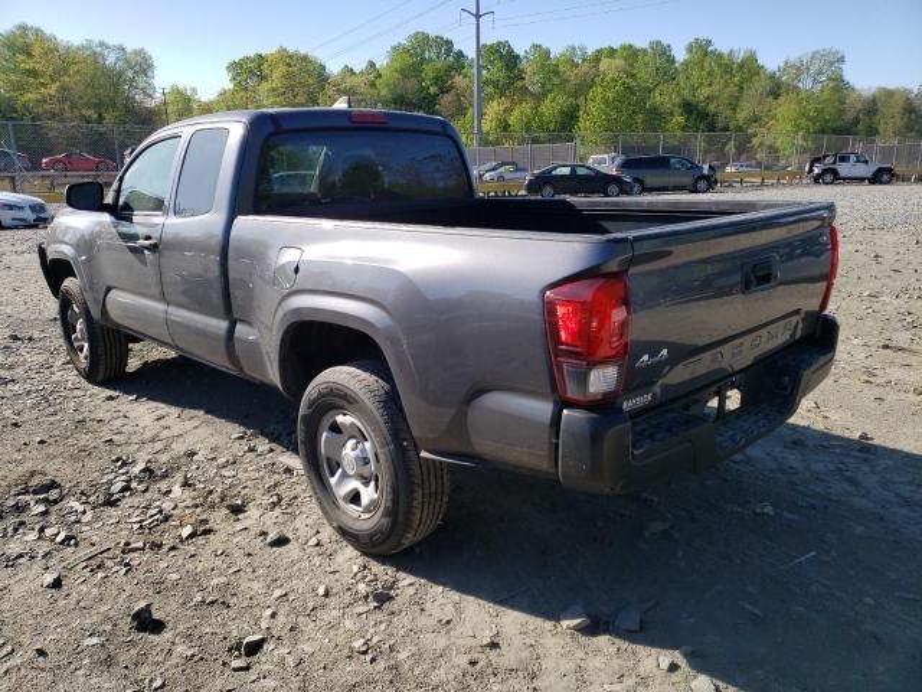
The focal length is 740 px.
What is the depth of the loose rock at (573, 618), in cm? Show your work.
Edges: (559, 620), (591, 620)
Actual span ≈ 12.4 cm
Span in the image = 591 − 559 = 32 px
Distance = focal length × actual span ÷ span in the image = 740 × 12.4 ÷ 32 = 286.8 cm
